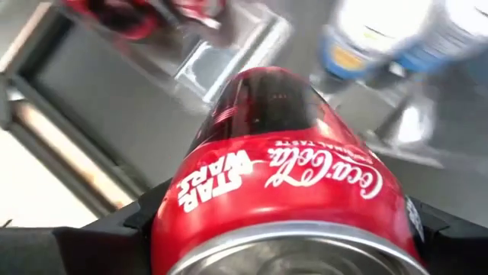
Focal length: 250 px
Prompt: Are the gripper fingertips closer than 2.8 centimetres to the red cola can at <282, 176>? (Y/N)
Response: N

